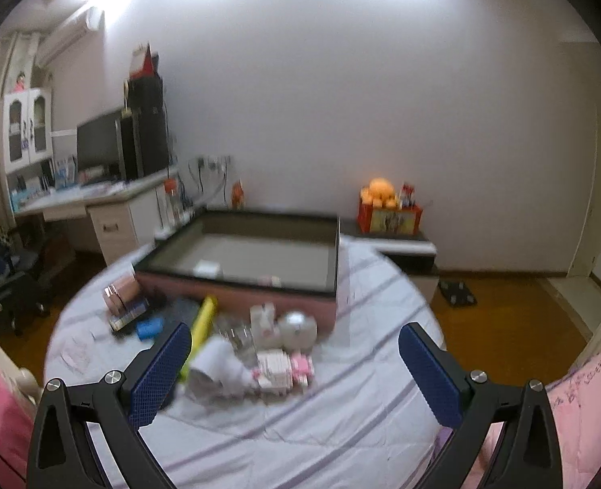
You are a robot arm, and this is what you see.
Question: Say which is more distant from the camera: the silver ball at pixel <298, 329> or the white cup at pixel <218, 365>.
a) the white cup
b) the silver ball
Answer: b

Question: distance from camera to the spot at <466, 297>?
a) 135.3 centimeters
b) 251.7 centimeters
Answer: a

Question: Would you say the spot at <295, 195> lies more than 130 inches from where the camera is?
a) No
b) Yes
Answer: a

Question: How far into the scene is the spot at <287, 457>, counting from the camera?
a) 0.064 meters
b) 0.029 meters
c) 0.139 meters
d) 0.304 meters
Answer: c

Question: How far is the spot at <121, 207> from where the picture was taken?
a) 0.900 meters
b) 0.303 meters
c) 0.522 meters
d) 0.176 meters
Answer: a

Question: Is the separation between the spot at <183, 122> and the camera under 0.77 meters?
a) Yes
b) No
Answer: b

